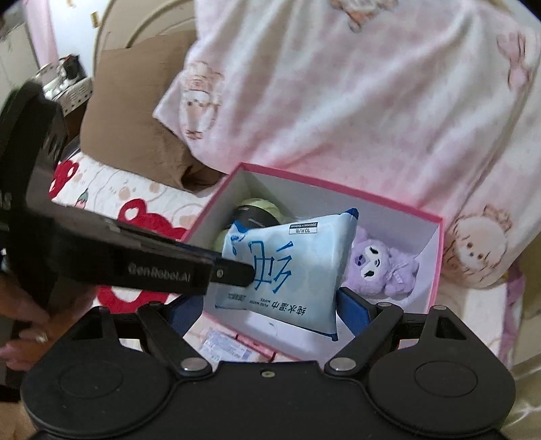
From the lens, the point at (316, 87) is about 287 mm away.
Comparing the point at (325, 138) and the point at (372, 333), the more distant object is the point at (325, 138).
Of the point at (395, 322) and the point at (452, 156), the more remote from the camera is the point at (452, 156).
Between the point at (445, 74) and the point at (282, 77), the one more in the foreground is the point at (445, 74).
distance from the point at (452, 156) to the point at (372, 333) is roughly 280 mm
